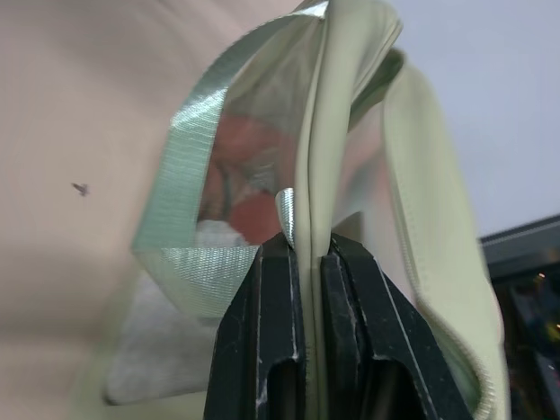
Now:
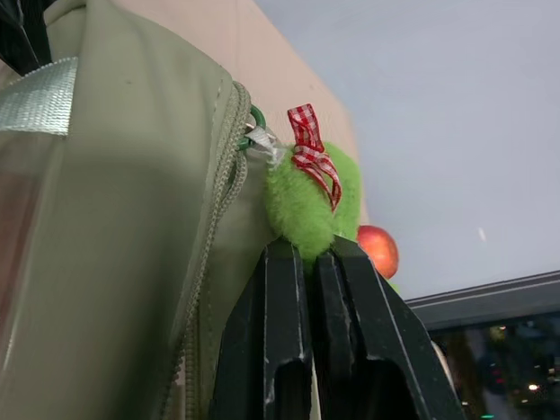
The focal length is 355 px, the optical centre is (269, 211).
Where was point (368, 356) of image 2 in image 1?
on the gripper
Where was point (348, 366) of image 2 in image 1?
on the gripper
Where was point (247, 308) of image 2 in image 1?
on the gripper
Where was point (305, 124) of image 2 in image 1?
out of view
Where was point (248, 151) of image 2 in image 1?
out of view
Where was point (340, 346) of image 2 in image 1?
on the gripper
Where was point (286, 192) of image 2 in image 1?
out of view
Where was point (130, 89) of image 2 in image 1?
out of view
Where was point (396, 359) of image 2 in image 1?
on the gripper
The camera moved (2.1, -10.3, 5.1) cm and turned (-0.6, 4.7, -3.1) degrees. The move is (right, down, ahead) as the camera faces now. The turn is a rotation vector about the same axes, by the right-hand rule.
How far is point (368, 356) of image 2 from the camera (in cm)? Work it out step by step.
Match in image 1: it moves with the camera, so can't triangulate
Depth ≈ 5.7 cm
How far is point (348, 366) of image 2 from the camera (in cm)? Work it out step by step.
Match in image 1: it moves with the camera, so can't triangulate
Depth ≈ 6.0 cm
